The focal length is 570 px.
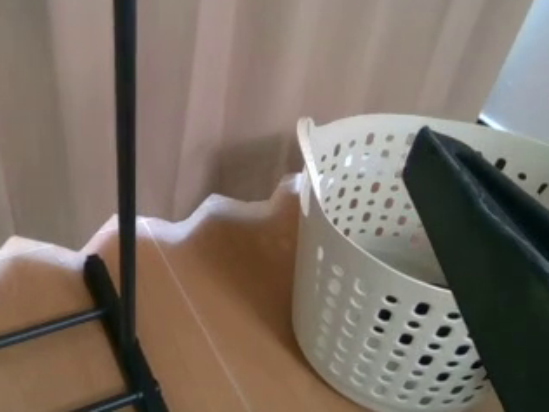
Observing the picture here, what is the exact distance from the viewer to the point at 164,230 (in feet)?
3.640

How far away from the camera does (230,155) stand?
1.089 m

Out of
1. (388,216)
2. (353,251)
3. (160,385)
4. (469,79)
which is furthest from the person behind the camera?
(469,79)

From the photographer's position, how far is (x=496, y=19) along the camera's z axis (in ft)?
4.015

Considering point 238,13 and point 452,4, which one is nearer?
point 238,13

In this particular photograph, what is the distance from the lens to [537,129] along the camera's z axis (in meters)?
1.310

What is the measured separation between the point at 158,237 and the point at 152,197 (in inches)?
3.77

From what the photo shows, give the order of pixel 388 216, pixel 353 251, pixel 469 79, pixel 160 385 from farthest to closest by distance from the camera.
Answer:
1. pixel 469 79
2. pixel 388 216
3. pixel 160 385
4. pixel 353 251

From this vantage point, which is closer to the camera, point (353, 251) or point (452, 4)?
point (353, 251)

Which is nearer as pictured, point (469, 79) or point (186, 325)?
point (186, 325)

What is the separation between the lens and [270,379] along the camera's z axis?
91.3 cm

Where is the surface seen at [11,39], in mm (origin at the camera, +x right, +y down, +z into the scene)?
(-356, -228, 708)

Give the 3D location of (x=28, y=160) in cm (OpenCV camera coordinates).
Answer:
(-39.5, -7.2, 85.7)

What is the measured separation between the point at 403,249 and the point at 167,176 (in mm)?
448

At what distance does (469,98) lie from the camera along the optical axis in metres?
1.351

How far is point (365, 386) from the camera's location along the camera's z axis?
0.860 metres

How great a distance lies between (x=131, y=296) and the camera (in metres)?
0.785

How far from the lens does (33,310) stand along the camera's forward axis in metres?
0.918

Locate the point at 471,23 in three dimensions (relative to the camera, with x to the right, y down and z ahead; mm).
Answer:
(383, -366, 1203)

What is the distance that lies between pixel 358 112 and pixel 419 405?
1.888ft

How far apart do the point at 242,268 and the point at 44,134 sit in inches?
17.61

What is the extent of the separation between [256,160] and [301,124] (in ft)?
1.209

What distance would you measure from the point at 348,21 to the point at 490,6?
354 mm
